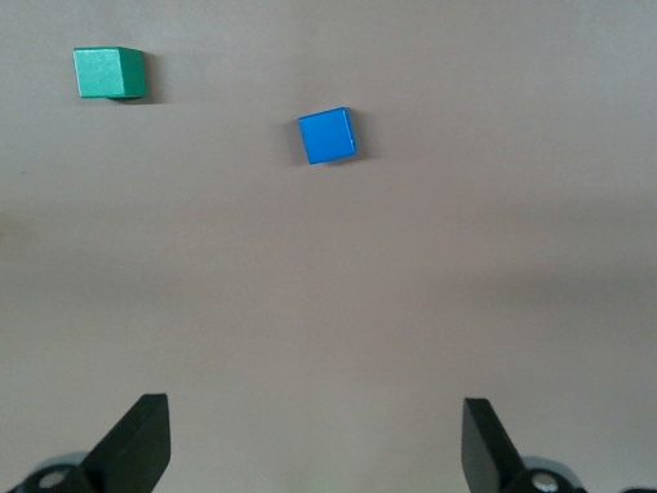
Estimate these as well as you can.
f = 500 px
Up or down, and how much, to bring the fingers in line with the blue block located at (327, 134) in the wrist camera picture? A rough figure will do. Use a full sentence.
In the wrist view, the vertical jog that puts the tool tip in line with the blue block located at (327, 134) is 112 millimetres up.
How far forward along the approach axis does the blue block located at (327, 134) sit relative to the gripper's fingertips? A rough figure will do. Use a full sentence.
Only counting the approach direction, the blue block located at (327, 134) is forward of the fingertip plane by 364 millimetres.
